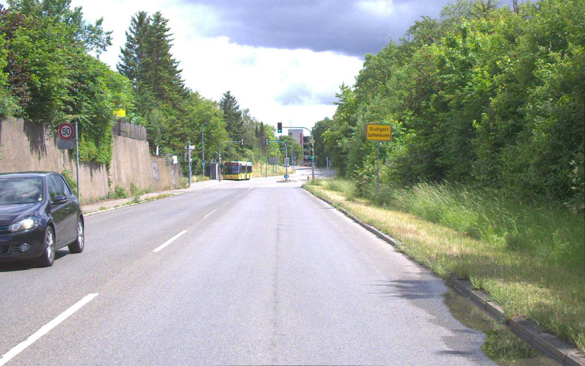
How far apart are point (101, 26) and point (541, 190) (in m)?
26.1

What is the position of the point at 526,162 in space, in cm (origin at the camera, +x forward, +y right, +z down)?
(2587, 583, -41)

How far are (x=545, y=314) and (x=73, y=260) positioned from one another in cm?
960

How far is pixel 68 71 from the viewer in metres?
37.6

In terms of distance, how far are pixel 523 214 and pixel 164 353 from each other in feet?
46.1

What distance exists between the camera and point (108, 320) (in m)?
10.3

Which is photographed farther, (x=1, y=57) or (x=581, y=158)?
(x=1, y=57)

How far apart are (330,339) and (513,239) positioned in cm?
1129

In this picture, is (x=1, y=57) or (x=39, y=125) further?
(x=39, y=125)

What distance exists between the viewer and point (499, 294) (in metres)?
11.3

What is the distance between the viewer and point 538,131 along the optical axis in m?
27.2

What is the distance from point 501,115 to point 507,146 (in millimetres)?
1138

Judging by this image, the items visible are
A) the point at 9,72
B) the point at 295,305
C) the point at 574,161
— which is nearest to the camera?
the point at 295,305

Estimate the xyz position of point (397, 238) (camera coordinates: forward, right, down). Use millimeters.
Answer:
(21149, 2161, 1179)

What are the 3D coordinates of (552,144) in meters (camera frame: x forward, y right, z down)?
(22.94, 5.75, -0.76)

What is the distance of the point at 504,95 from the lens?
3255cm

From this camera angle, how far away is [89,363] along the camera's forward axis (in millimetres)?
8105

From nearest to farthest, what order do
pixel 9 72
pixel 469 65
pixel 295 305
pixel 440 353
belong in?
pixel 440 353, pixel 295 305, pixel 9 72, pixel 469 65

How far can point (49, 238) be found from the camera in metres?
16.2

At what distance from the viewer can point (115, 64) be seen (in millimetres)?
50199

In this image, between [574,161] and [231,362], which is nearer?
[231,362]

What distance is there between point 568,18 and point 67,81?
18.3 meters

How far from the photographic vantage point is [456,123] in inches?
1391
